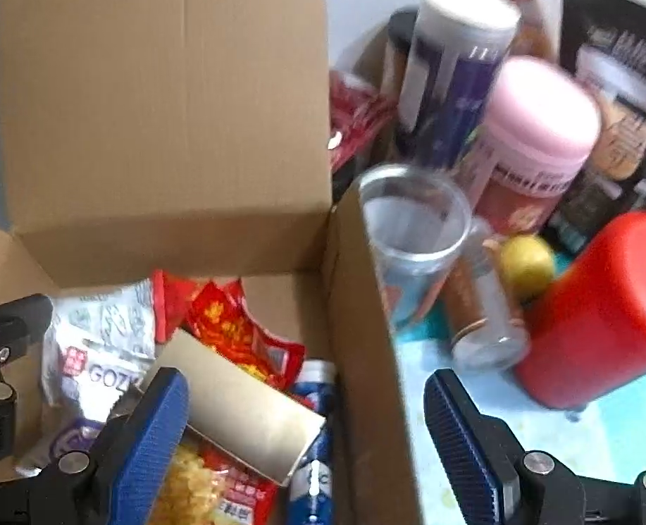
Q: Quick one: depth of the spot at (445,217) in centimeters? Round it.
A: About 28 cm
Q: The spot at (102,72) or the spot at (44,494): which one is farther away from the camera?
A: The spot at (102,72)
Q: Length of the straight line joining the spot at (22,224) and the spot at (130,140) in centimeters? Round it.
A: About 10 cm
